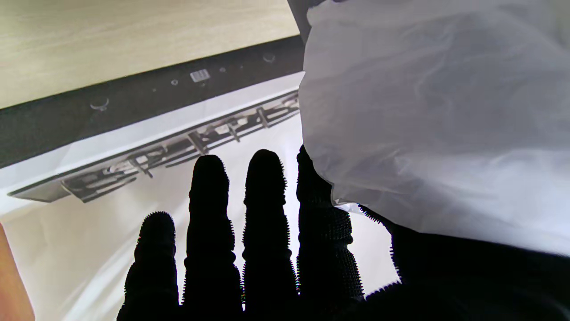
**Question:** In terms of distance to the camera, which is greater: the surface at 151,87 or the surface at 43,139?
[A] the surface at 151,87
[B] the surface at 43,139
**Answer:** [A] the surface at 151,87

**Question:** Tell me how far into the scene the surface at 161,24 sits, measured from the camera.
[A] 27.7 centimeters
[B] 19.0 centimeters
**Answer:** [A] 27.7 centimeters

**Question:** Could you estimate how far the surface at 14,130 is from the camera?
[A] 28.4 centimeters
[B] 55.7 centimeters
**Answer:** [A] 28.4 centimeters

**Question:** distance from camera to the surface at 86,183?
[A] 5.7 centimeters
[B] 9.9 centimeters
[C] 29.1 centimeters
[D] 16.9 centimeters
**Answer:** [C] 29.1 centimeters

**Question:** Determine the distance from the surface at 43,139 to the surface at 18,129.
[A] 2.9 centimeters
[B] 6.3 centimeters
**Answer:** [A] 2.9 centimeters

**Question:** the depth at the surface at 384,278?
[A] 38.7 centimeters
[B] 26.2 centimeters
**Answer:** [A] 38.7 centimeters

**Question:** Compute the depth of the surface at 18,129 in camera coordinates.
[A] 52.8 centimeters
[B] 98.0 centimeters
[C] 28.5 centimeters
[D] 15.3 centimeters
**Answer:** [C] 28.5 centimeters

